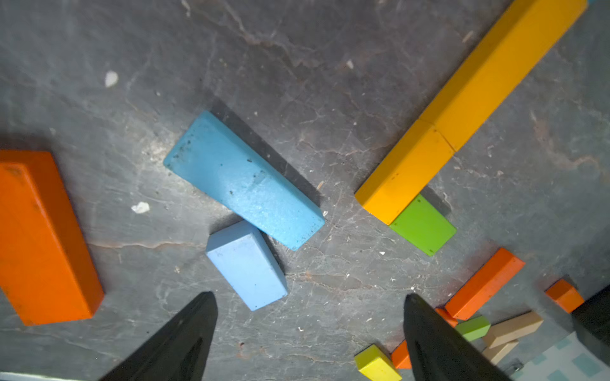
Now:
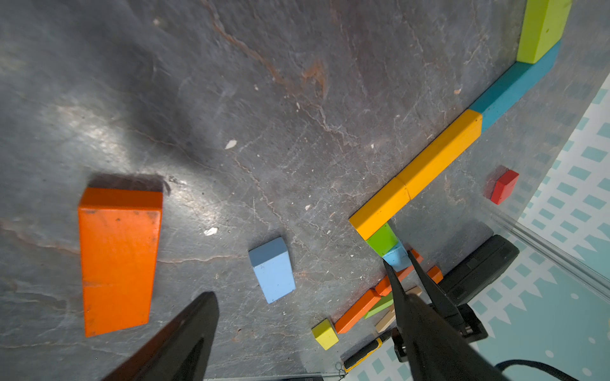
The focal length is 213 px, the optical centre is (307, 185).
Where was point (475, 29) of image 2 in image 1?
out of view
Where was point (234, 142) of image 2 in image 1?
[114, 75]
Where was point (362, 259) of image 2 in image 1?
[404, 259]
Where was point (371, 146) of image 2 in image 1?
[347, 64]
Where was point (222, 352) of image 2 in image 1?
[230, 369]
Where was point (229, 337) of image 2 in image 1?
[231, 351]
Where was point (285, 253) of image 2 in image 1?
[246, 239]
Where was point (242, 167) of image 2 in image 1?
[142, 113]
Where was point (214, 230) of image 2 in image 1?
[145, 205]
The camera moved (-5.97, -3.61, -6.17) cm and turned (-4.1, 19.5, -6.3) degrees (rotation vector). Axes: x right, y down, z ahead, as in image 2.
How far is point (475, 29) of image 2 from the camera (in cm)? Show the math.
In image 1: out of view, so can't triangulate
Estimated depth: about 15.2 cm
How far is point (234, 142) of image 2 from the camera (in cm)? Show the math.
In image 1: (114, 75)
Lens distortion: small, but non-square pixels can throw off triangulation
Estimated depth: about 11.5 cm
